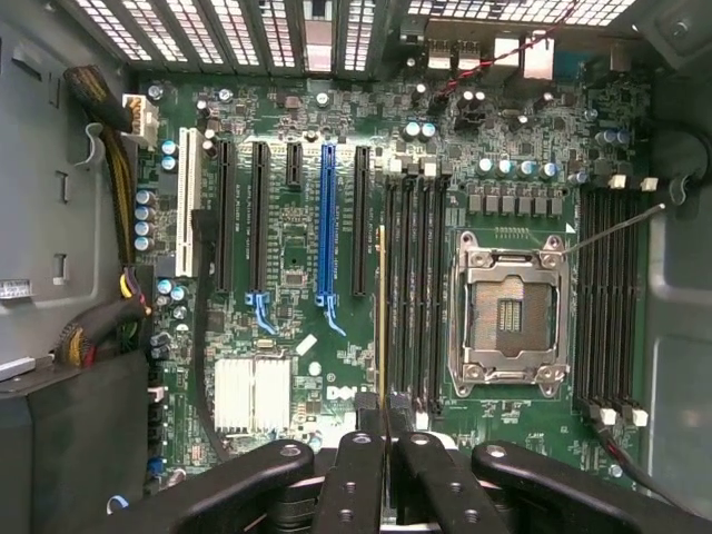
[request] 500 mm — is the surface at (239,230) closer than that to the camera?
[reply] yes
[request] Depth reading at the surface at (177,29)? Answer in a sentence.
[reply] Along the camera's viewing axis, the surface at (177,29) is 216 mm out.
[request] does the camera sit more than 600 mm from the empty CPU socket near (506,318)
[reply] no
